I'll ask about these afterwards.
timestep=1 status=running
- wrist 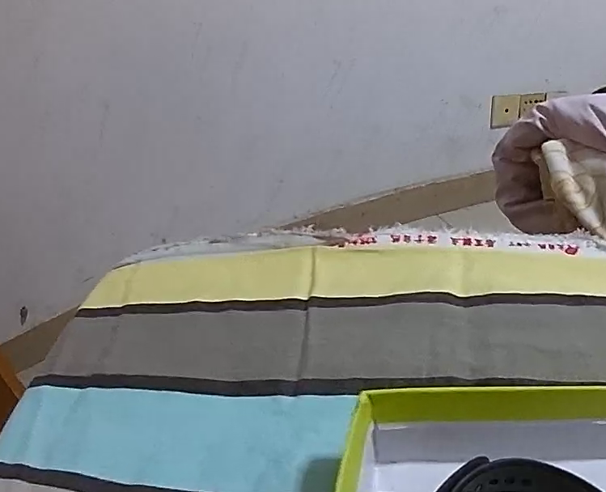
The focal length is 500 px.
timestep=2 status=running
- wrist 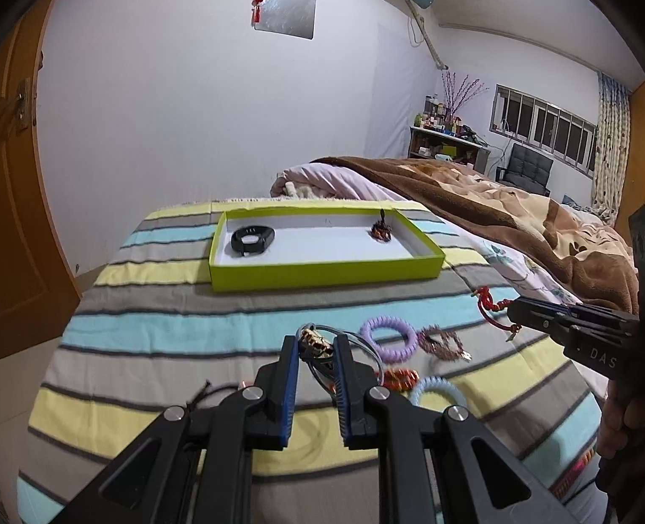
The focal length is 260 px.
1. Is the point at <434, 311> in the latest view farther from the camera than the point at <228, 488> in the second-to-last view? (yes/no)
Yes.
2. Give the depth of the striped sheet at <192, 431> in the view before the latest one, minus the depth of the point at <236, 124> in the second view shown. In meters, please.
-0.966 metres.
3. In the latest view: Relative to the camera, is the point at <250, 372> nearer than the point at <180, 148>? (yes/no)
Yes.
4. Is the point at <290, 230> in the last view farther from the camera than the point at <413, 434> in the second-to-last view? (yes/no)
Yes.
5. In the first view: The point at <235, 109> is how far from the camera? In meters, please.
1.027 metres.
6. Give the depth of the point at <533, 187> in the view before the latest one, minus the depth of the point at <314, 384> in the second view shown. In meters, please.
0.346 metres.
